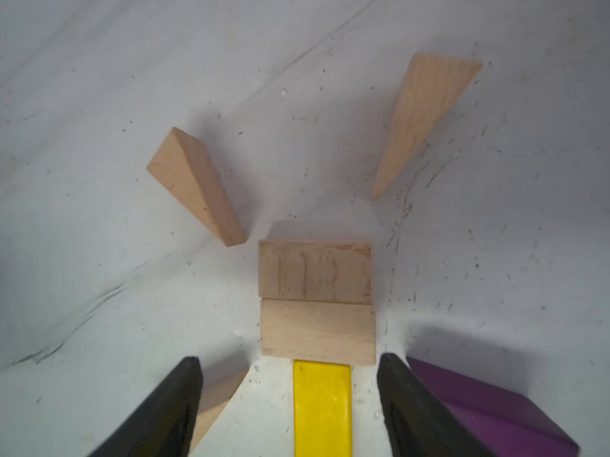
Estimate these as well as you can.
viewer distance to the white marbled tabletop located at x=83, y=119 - 7 in
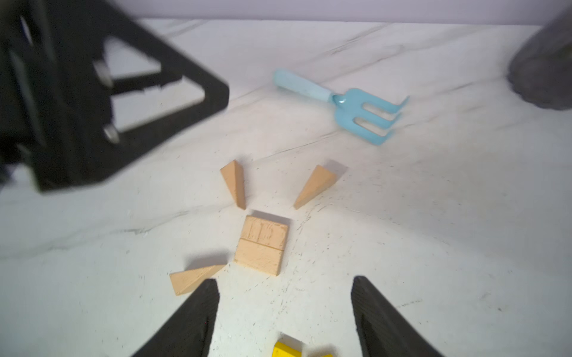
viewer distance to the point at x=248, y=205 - 12 in
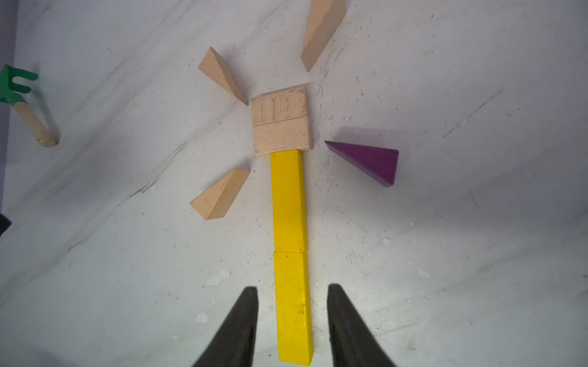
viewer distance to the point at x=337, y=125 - 8 in
